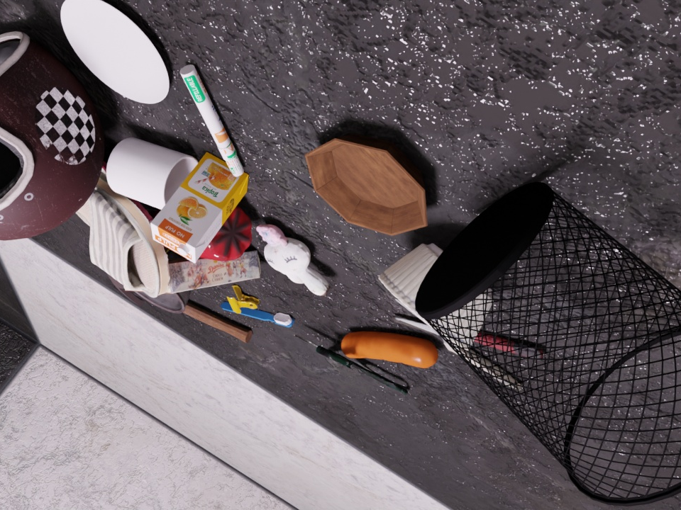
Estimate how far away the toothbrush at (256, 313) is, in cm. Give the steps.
Opposite edges: (220, 304), (293, 322)
Actual size across the line of sight ≈ 12.7 cm
Size in the image = √((293 - 220)² + (322 - 304)²) = 75 px
Focal length ≈ 650 px
Depth = focal length × actual size / size in the image = 650 × 12.7 / 75 = 110.1 cm
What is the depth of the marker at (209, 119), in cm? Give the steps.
Opposite edges: (185, 65), (240, 176)
Actual size across the line of sight ≈ 13.3 cm
Size in the image = √((240 - 185)² + (176 - 65)²) = 124 px
Depth = focal length × actual size / size in the image = 650 × 13.3 / 124 = 69.7 cm
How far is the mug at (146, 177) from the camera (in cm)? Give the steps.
Opposite edges: (109, 157), (181, 184)
Actual size across the line of sight ≈ 9.7 cm
Size in the image = √((181 - 109)² + (184 - 157)²) = 77 px
Depth = focal length × actual size / size in the image = 650 × 9.7 / 77 = 81.9 cm
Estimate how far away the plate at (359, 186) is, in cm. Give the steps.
Opposite edges: (324, 143), (412, 230)
Actual size across the line of sight ≈ 12.0 cm
Size in the image = √((412 - 324)² + (230 - 143)²) = 124 px
Depth = focal length × actual size / size in the image = 650 × 12.0 / 124 = 62.9 cm
